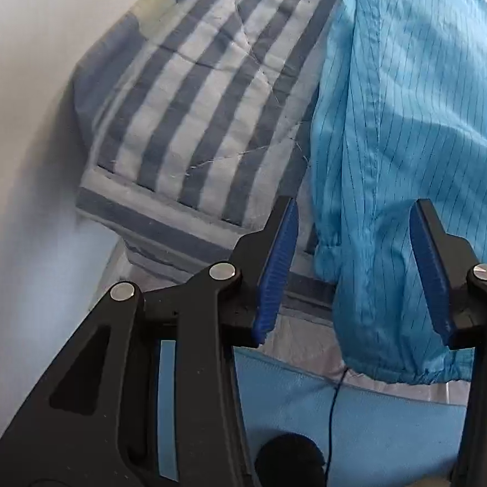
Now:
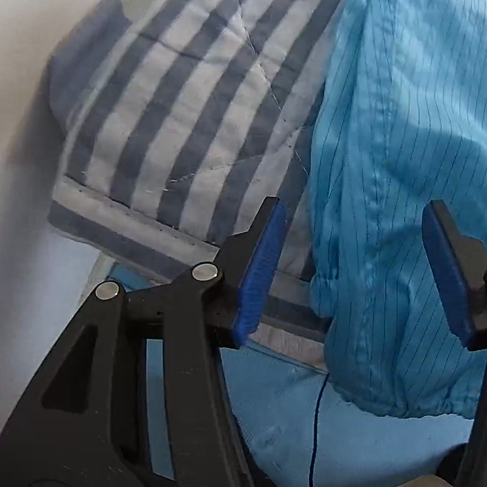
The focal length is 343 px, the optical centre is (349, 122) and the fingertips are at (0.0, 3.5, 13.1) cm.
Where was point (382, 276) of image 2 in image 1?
[378, 245]
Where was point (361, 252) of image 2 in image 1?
[360, 219]
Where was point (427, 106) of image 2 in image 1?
[410, 101]
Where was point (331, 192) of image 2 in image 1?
[329, 172]
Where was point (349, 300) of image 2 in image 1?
[351, 264]
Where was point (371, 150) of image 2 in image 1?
[365, 134]
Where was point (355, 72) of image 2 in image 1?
[347, 73]
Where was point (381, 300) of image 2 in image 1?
[379, 268]
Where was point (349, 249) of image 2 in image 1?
[349, 216]
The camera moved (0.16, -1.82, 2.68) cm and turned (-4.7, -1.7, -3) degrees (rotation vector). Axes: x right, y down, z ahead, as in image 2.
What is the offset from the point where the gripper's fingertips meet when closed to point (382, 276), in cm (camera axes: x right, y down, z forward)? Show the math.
Same point in image 1: (378, 245)
Lens distortion: too large to triangulate
Depth ~ 13.3 cm
Right of the camera ~ 1.4 cm
Down from the camera ~ 6.5 cm
From the fingertips = (right, down, depth) - fingertips = (1.4, 6.5, 13.3) - (0.0, 3.5, 13.1) = (1.4, 3.0, 0.2) cm
Would closing now pinch that exact spot? no
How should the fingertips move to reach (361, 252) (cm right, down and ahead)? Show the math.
Same point in image 1: (360, 219)
Lens distortion: small
With the camera's turn undone = (360, 219) rotated by (4.7, 1.7, 3) degrees = (366, 190)
Parallax in y = 190 - 252 = -62 px
Pixels from centre = 190 - 122 = 68 px
Depth = (focal length * move down - pixels from centre * move ahead) / parallax = (343 * (-1.82) - 68 * 2.68) / (-62) = (-624.26 - 182.24) / (-62) = -806.5 / (-62) = 13.0 cm
Right of the camera ~ 0.5 cm
Down from the camera ~ 5.2 cm
From the fingertips = (right, down, depth) - fingertips = (0.5, 5.2, 13.0) - (0.0, 3.5, 13.1) = (0.5, 1.7, -0.1) cm
Would closing now pinch that exact spot? maybe
